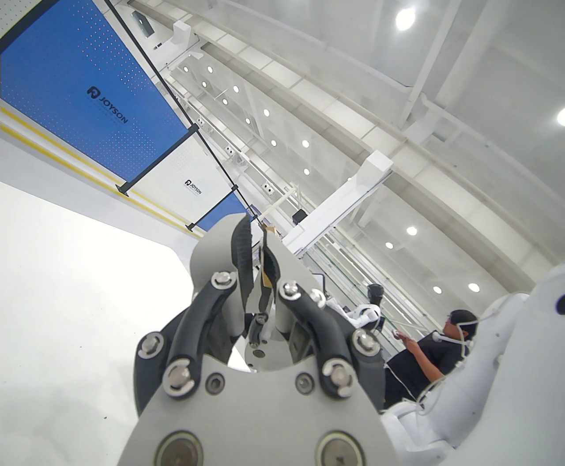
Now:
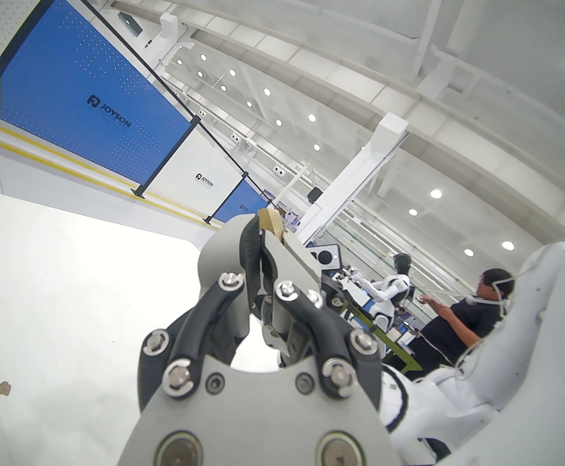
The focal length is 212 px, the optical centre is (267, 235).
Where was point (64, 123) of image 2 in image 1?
[59, 108]
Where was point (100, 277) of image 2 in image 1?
[74, 275]
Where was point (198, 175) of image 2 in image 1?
[188, 181]
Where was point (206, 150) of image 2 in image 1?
[199, 157]
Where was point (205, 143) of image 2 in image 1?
[199, 150]
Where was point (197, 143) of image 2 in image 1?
[192, 149]
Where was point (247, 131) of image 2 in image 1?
[242, 146]
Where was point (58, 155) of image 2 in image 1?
[46, 139]
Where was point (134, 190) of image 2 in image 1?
[119, 187]
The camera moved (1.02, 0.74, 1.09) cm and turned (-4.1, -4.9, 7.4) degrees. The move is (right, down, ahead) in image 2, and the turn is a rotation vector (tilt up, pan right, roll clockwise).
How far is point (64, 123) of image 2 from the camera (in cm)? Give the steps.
In image 1: (59, 108)
Lens distortion: too large to triangulate
Estimated depth ≈ 155.3 cm
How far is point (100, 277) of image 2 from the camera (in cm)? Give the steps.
In image 1: (74, 275)
Lens distortion: too large to triangulate
Estimated depth ≈ 36.9 cm
